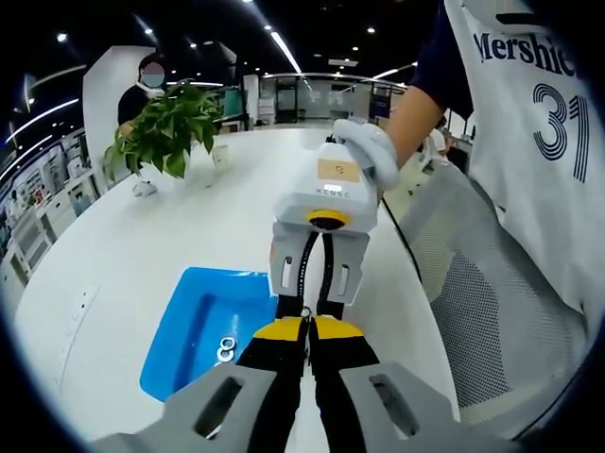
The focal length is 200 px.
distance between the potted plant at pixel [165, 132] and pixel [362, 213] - 47.9 centimetres
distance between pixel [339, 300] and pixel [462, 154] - 429.8 centimetres
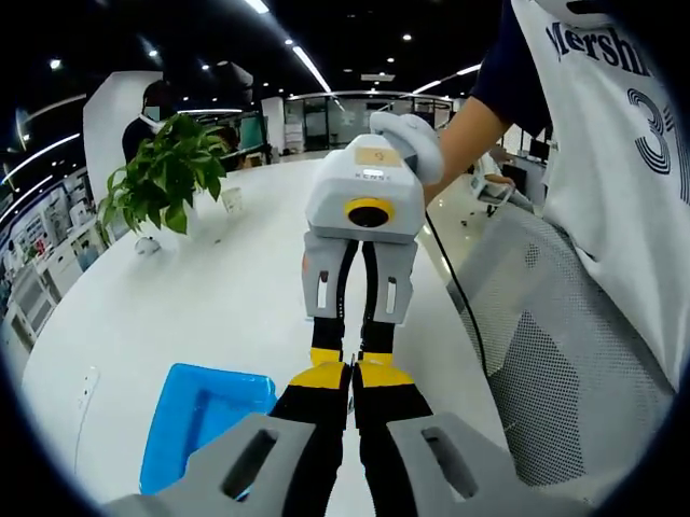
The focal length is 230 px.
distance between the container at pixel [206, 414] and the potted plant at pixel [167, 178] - 42.0 centimetres
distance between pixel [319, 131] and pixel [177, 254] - 608.6 centimetres
